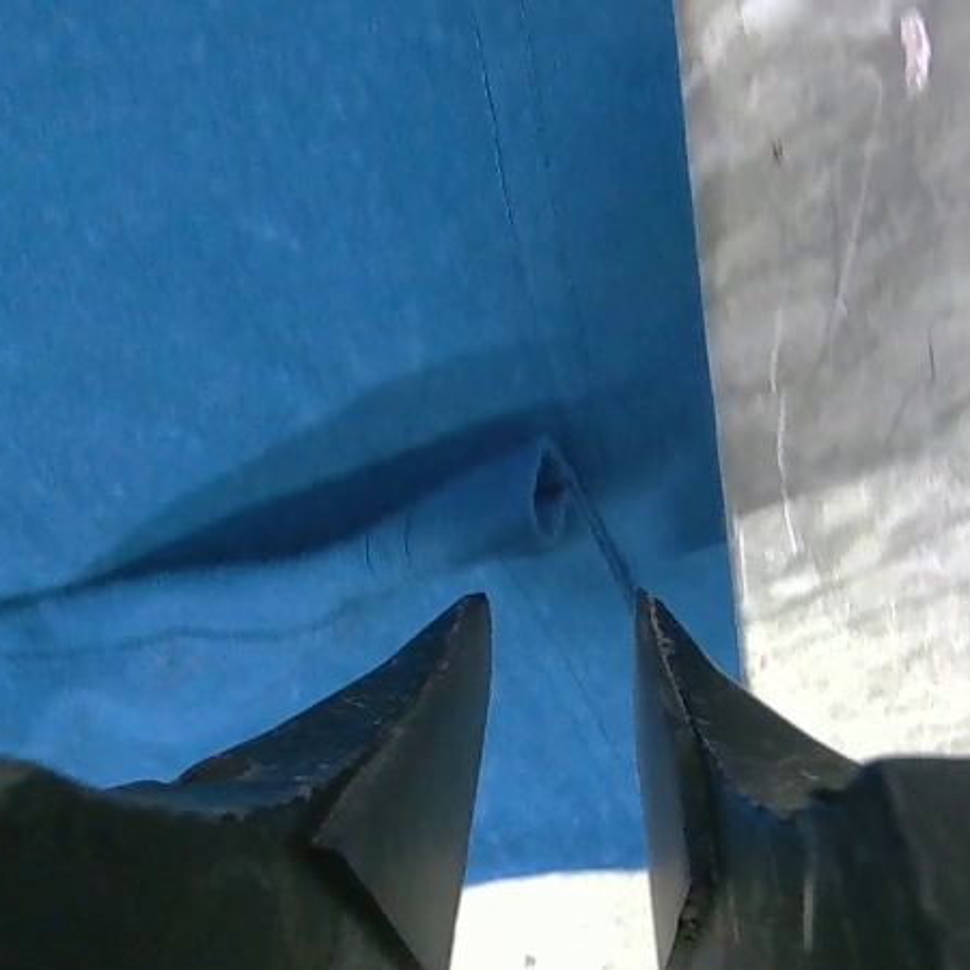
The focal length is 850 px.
Prompt: How big is the sideways gap from the hand to the blue cloth at pixel (292,311), and which way (m)?
Response: 0.042 to the left

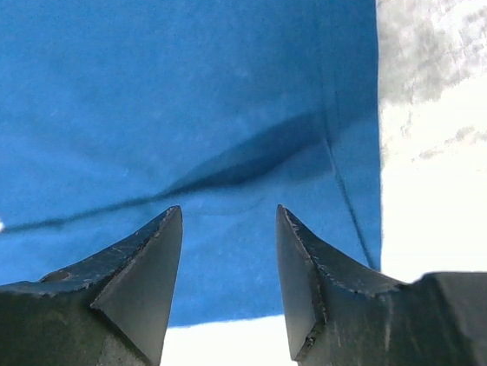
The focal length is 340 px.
Prompt: How big is the sideways gap from the hand to the blue cloth at pixel (123,94), and which way (m)?
Response: 0.058 to the left

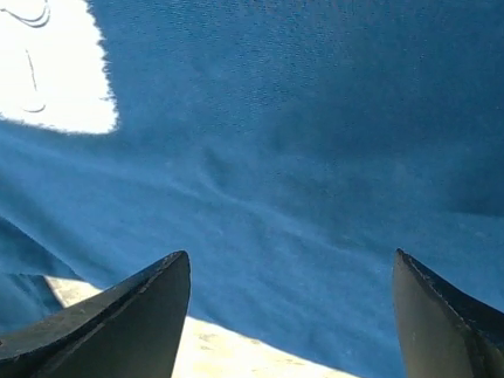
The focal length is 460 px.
Prompt: How big is the sideways gap from the hand to the blue cloth at pixel (338,97), and which way (m)?
Response: 0.016 to the right

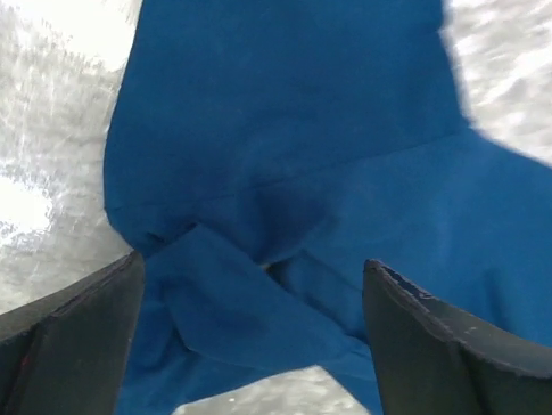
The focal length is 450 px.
Prompt: How big is the sideways gap from the hand to the blue cloth at pixel (289,132), and which way (m)?
Response: 0.016 to the right

